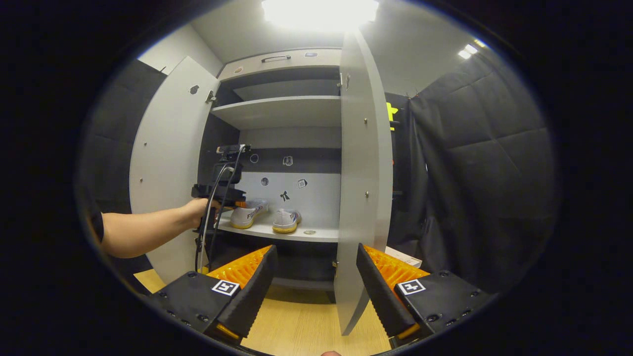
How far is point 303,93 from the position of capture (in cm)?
59.6

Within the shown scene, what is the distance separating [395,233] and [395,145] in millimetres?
651

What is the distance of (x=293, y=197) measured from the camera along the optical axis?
668 mm

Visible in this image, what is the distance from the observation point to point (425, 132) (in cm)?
81.5

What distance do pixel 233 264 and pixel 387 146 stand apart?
174 mm

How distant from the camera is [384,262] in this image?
4.08 inches

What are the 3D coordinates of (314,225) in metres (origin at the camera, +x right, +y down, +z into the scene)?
(-0.007, 0.166, 0.519)

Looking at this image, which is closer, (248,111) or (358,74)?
(358,74)

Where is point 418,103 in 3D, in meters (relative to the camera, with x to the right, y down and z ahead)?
(0.721, -0.636, 0.824)

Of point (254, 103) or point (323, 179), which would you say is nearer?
point (254, 103)

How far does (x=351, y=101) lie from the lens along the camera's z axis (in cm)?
24.3

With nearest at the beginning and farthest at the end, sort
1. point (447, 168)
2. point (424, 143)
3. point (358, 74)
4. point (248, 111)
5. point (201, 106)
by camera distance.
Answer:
point (358, 74) → point (201, 106) → point (248, 111) → point (447, 168) → point (424, 143)

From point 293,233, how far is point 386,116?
39.8 cm

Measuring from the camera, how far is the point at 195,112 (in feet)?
1.143

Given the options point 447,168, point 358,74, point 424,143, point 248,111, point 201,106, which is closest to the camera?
point 358,74

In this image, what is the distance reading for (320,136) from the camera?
26.21 inches

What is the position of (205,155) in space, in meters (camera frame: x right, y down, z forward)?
(-0.393, -0.105, 0.452)

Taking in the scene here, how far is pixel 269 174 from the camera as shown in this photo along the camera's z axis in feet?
2.212

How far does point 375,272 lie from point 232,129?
755 millimetres

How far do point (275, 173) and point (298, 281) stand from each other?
49.6 centimetres

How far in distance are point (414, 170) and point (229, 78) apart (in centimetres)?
114.1

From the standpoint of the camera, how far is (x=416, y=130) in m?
0.896

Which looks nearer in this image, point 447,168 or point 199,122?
point 199,122
